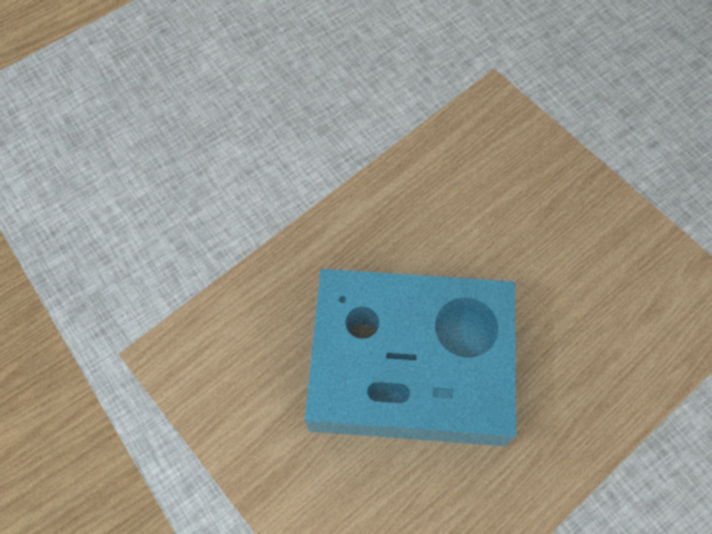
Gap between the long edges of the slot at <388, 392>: 1.6 cm
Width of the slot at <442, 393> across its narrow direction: 0.8 cm
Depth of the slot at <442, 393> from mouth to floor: 0.5 cm
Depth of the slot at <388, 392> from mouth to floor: 2.7 cm
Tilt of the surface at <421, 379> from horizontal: 0 deg
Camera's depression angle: 67 deg
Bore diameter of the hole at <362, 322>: 2.9 cm
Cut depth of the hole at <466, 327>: 3.1 cm
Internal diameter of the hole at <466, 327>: 5.3 cm
